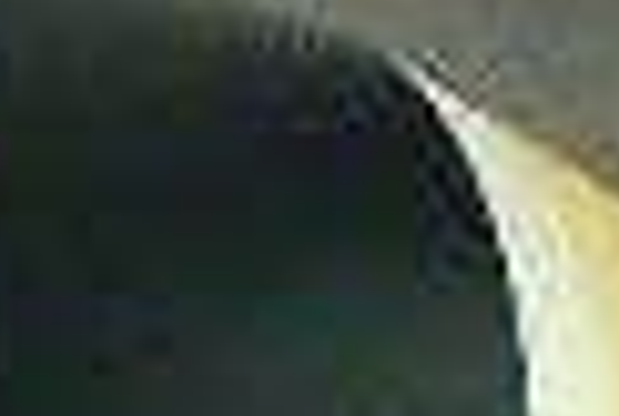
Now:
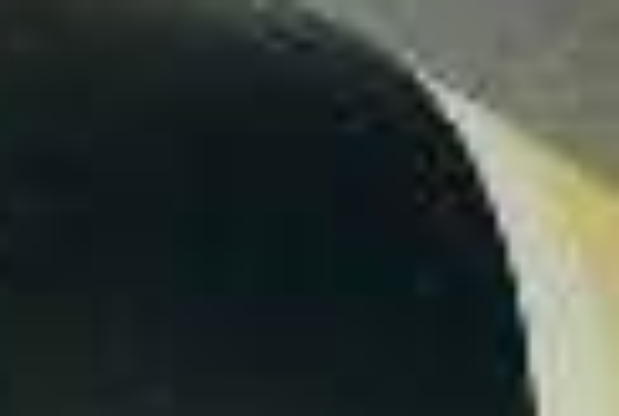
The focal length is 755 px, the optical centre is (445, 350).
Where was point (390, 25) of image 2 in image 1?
[383, 33]
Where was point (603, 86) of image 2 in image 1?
[518, 99]
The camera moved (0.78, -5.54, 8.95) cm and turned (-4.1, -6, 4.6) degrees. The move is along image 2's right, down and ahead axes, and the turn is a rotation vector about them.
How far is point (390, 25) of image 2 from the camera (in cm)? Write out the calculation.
Same point in image 1: (383, 33)
Lens distortion: too large to triangulate
Estimated depth ≈ 31.5 cm
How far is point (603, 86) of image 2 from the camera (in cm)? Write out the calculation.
Same point in image 1: (518, 99)
Lens distortion: too large to triangulate
Estimated depth ≈ 20.6 cm
